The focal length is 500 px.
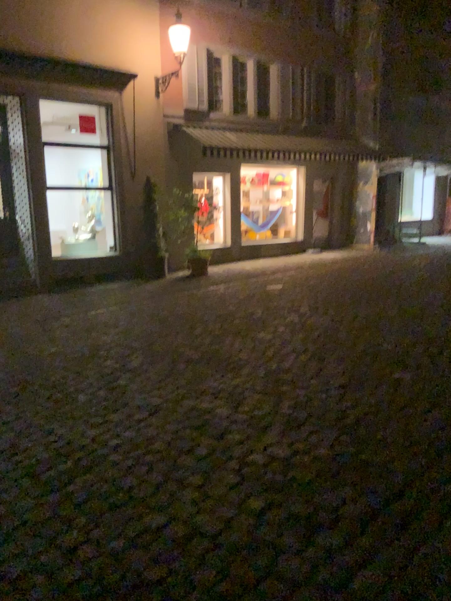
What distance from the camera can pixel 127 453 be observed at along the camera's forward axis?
10.5 ft

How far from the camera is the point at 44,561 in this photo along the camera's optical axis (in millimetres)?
2215

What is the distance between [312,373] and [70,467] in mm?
2264

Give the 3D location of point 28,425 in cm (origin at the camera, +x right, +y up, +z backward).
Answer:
(-149, -100, -378)

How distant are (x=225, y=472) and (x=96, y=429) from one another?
3.85 feet

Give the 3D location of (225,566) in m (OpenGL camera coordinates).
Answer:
(0.00, -1.16, -2.12)

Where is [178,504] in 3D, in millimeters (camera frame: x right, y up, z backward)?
(-240, -1100, -2596)

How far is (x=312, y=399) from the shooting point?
12.7ft

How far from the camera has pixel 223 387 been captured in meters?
4.29

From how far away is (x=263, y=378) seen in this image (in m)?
4.47

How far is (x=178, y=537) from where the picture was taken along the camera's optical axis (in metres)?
2.33

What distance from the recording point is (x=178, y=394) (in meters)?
4.18

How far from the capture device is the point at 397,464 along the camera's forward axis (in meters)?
2.78

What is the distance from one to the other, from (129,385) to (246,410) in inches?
49.4

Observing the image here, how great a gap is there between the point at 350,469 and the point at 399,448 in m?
0.39

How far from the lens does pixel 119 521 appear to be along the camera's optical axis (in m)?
2.49
